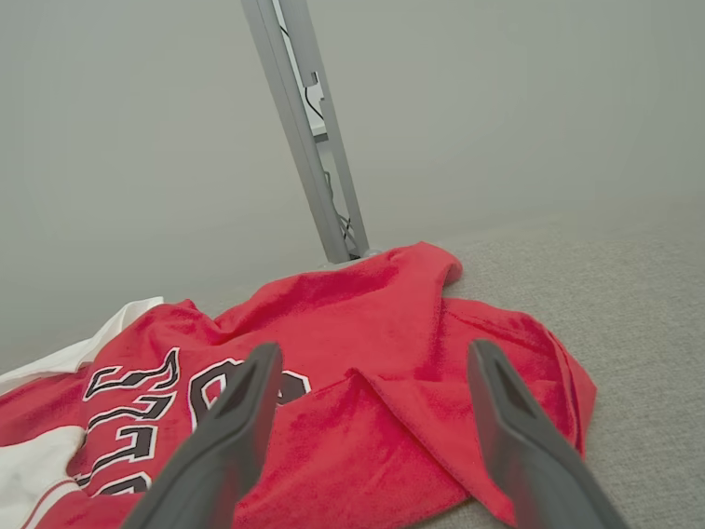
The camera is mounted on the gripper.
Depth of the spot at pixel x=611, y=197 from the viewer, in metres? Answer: roughly 0.673m
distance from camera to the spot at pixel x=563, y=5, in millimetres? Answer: roughly 574mm
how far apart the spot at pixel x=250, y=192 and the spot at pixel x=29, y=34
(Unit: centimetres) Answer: roughly 31.5cm
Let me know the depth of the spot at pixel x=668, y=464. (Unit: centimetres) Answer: roughly 16.3cm
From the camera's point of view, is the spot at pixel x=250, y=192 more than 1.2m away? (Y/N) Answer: N
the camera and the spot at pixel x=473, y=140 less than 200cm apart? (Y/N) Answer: Y
